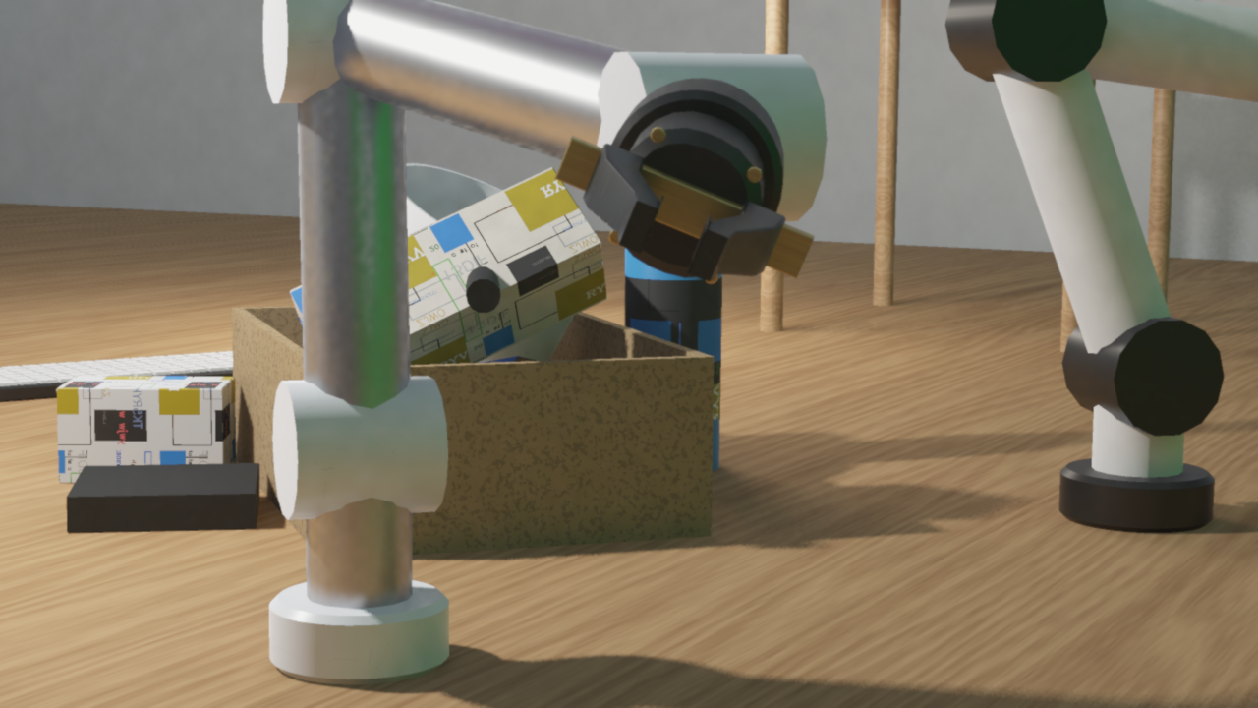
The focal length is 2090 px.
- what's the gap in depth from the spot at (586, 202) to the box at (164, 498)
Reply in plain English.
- Just about 0.71m.
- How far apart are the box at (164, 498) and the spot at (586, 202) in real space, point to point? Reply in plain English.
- My estimate is 0.78m.
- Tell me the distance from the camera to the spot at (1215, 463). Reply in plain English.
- Depth: 1.69m.
